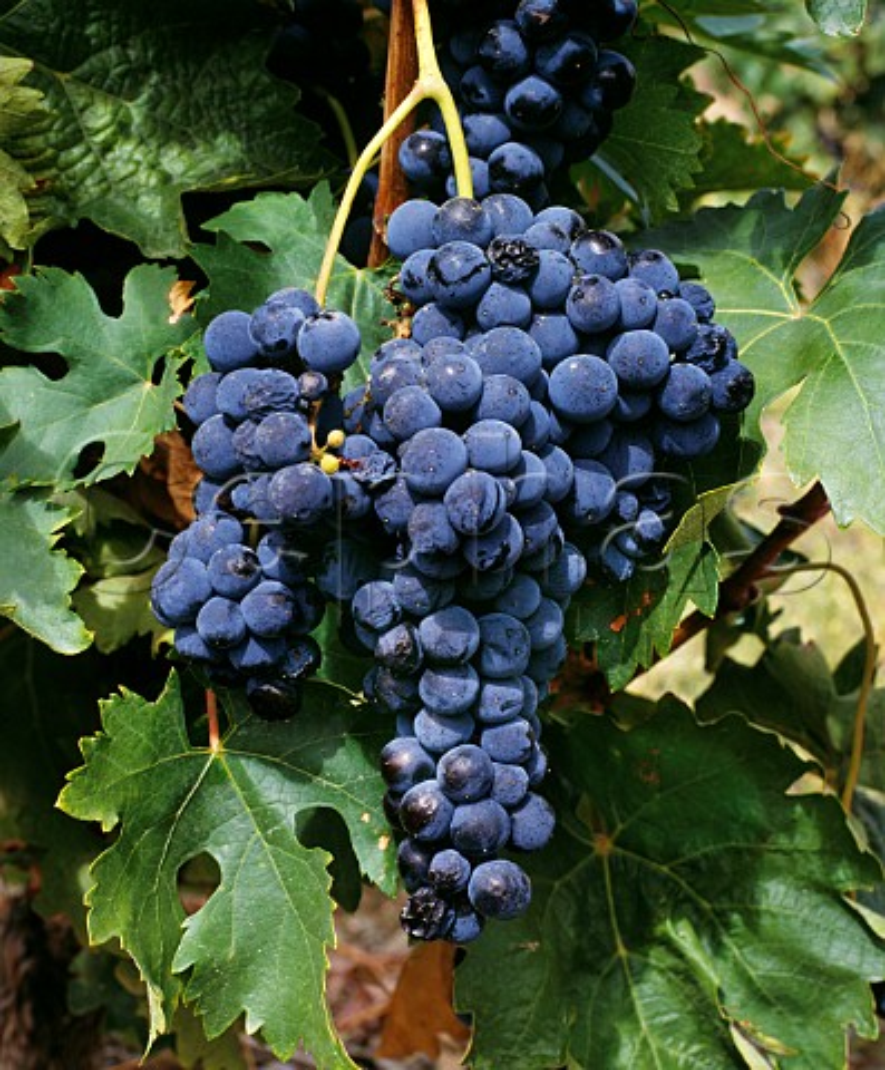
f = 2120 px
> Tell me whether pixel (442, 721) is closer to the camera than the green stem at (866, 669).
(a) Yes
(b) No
(a) Yes
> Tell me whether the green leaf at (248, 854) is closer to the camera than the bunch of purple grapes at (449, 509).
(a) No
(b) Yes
(a) No
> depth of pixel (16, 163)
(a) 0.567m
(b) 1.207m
(a) 0.567m
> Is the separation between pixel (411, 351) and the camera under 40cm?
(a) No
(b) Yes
(a) No
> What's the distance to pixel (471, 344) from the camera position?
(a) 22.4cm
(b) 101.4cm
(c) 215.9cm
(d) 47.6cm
(d) 47.6cm
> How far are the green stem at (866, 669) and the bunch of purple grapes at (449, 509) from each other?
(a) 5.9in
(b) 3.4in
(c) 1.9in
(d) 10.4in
(d) 10.4in
